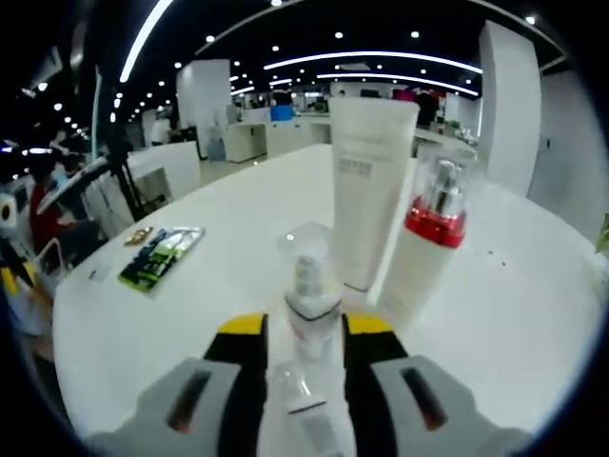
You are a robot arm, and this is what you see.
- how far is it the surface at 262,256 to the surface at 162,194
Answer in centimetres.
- Just about 206.0 cm.
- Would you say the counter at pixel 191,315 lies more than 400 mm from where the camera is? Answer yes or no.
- No
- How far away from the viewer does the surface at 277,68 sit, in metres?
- The surface at 277,68 sits about 4.519 m away.
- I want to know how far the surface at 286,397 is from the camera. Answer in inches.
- The surface at 286,397 sits about 4.5 in away.
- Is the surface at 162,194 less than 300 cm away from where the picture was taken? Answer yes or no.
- Yes
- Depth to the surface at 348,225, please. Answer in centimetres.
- Roughly 14.4 cm from the viewpoint.
